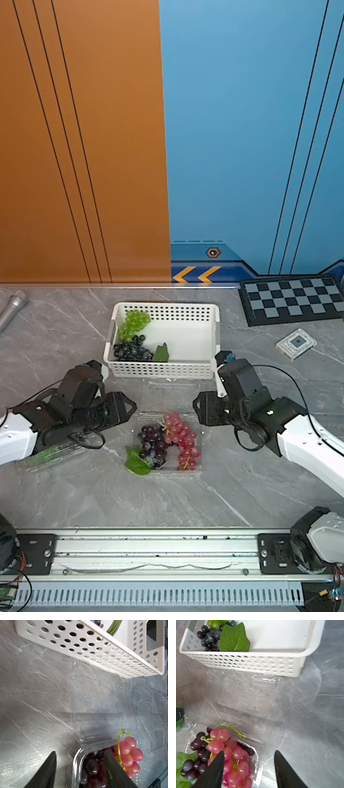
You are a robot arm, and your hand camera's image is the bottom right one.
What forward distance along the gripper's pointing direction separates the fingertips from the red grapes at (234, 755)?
1.7 inches.

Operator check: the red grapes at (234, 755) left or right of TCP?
Left.

